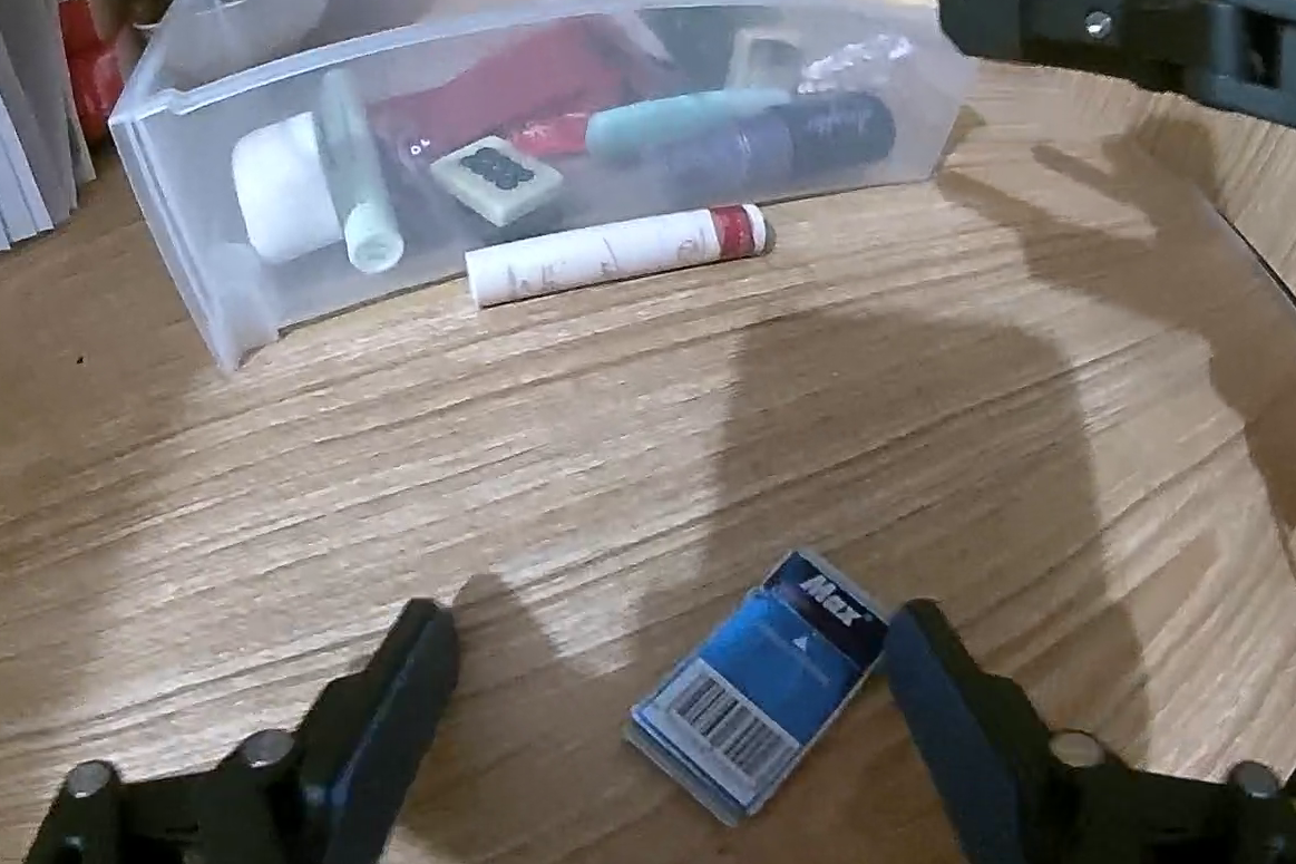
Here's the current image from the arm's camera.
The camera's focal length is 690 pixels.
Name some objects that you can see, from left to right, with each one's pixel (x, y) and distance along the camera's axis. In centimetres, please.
- white tape roll: [283, 196]; 13.1 cm
- small white box: [502, 184]; 16.3 cm
- white cylindrical tube: [549, 263]; 17.1 cm
- blue staple box: [733, 719]; 11.1 cm

